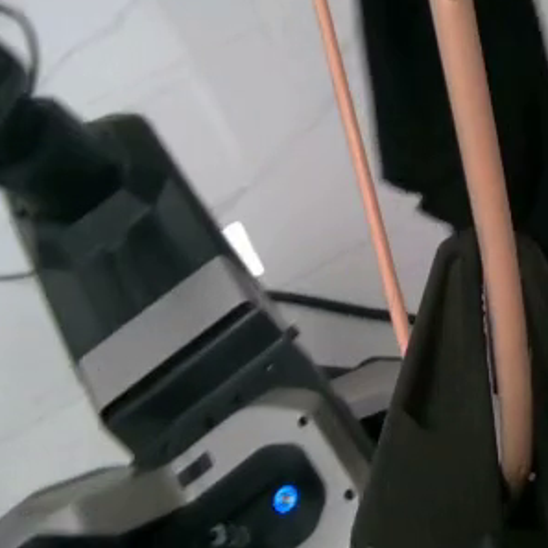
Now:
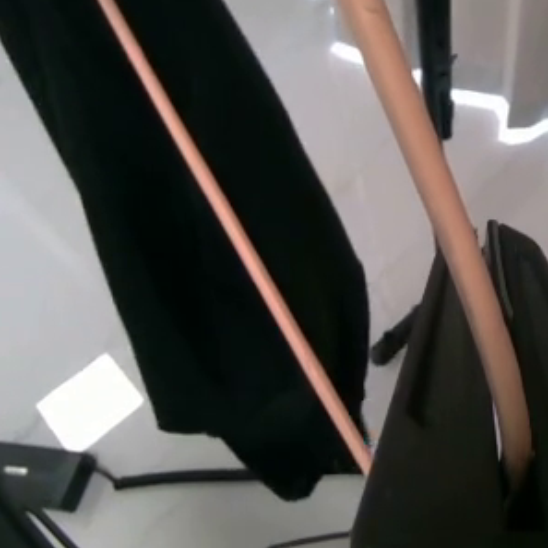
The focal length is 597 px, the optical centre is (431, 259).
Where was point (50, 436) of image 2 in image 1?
hidden
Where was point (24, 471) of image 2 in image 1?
hidden
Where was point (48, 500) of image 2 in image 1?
hidden
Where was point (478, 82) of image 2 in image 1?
out of view
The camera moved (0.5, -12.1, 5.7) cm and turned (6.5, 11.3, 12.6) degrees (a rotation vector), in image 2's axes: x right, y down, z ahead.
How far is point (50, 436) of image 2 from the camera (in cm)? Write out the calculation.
Same point in image 1: hidden, so can't triangulate
Estimated depth ≈ 111.4 cm
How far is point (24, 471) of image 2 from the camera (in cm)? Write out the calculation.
Same point in image 1: hidden, so can't triangulate
Estimated depth ≈ 105.7 cm
